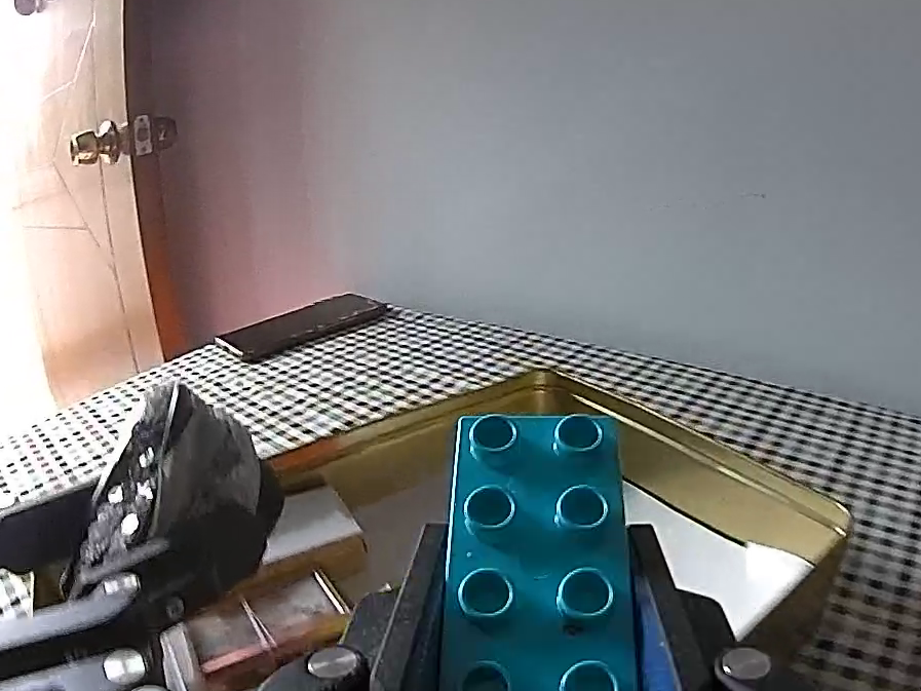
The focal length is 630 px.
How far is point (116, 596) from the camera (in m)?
0.089
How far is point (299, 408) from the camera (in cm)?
41.2
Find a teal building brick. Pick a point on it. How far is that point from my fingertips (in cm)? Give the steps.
Where the fingertips would meet: pixel (538, 552), depth ≈ 12.9 cm
Teal building brick: pixel (541, 584), depth ≈ 9.3 cm
Ahead = object depth − fingertip depth = 9.3 − 12.9 = -3.6 cm
Right of the fingertips ≈ 0.0 cm
Down from the fingertips ≈ -0.5 cm
Straight-line distance = √(ahead² + right² + down²) = √((-3.6)² + 0.0² + (-0.5)²) = 3.6 cm
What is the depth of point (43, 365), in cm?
119.5
